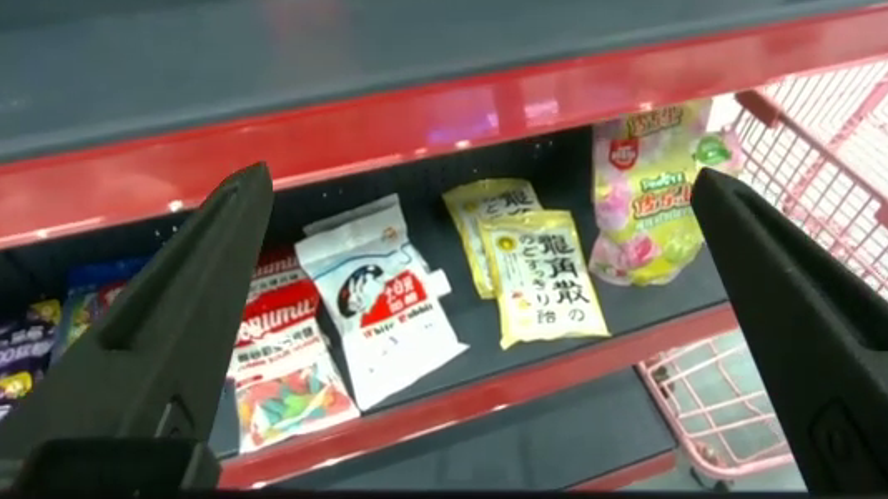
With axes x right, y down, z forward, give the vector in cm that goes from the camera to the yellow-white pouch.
[12.7, 10.4, 66.7]
